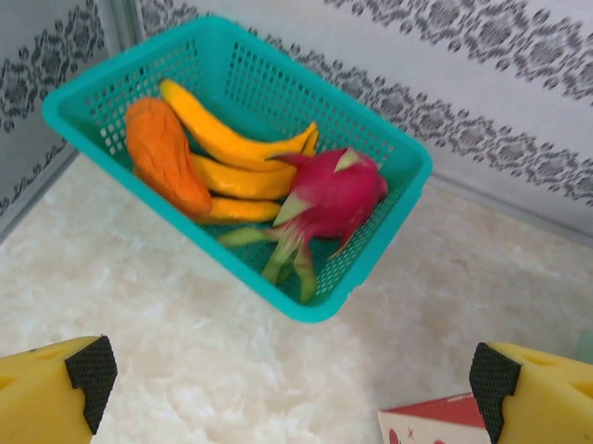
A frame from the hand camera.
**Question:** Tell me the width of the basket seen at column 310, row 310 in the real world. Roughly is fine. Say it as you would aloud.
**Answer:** fourteen inches

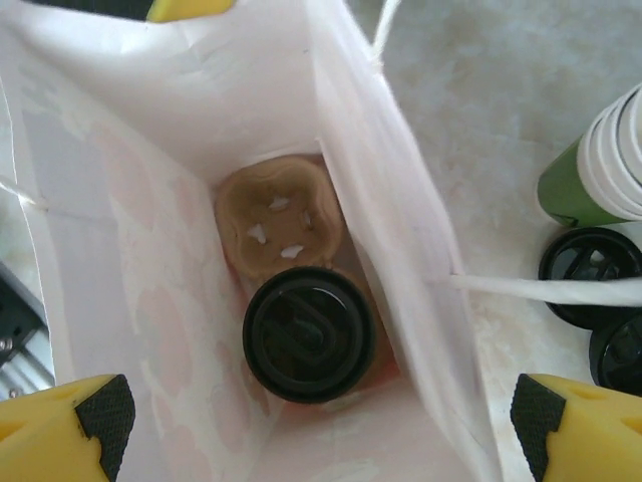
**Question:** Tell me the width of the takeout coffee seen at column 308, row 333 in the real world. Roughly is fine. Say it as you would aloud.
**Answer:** three inches

